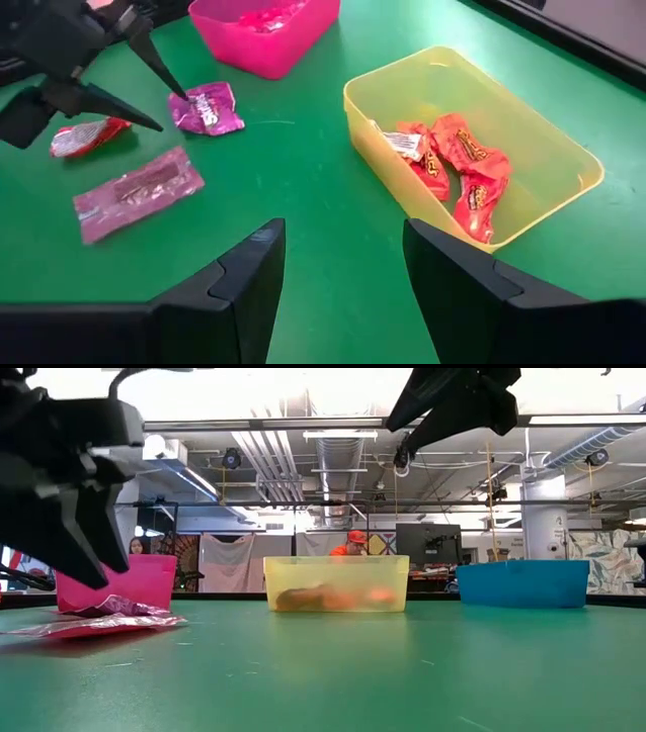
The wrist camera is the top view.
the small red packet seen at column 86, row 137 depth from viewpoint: 34 cm
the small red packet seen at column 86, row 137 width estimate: 3 cm
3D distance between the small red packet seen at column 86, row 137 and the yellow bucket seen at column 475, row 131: 40 cm
